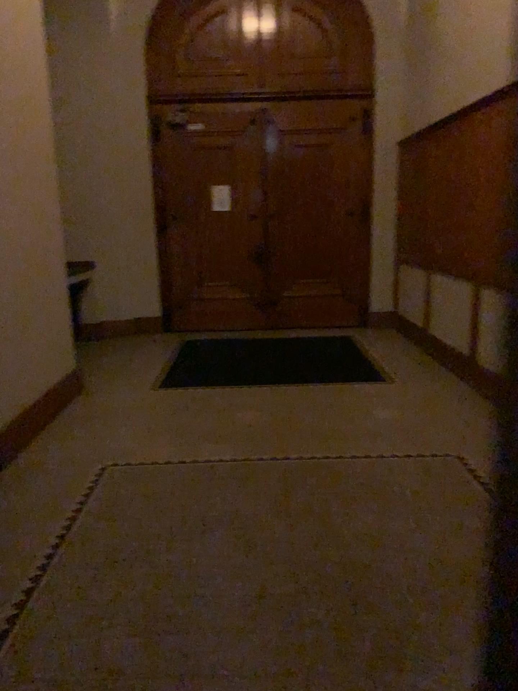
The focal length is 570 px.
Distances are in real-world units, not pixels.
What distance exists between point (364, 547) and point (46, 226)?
3.49 metres

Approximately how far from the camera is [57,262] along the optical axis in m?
4.85

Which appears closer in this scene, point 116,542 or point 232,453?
point 116,542

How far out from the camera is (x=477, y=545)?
2480 millimetres

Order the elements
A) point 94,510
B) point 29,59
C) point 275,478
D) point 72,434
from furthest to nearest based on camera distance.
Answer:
point 29,59, point 72,434, point 275,478, point 94,510

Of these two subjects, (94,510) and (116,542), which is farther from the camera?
(94,510)

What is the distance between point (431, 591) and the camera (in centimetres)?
218

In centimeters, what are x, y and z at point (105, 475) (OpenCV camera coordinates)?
(-87, 78, 325)

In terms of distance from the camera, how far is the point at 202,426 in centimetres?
399

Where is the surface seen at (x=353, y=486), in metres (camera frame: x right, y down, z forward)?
(0.51, 0.79, 3.05)

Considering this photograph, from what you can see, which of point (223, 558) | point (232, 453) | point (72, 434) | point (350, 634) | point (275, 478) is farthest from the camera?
point (72, 434)

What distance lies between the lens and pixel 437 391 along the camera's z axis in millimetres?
4613

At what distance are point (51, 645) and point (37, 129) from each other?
3.80 meters

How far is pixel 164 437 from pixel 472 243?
2.76 metres

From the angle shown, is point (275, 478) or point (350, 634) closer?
point (350, 634)

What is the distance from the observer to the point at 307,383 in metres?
4.92

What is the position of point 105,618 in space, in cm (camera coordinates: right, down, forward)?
(-55, 102, 208)

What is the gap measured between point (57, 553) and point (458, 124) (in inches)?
165

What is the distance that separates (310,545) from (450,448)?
1391mm

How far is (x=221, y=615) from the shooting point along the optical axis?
209 centimetres

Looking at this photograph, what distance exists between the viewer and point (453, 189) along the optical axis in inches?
185

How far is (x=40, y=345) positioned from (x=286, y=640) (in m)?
3.10

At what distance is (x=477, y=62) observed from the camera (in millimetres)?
4305
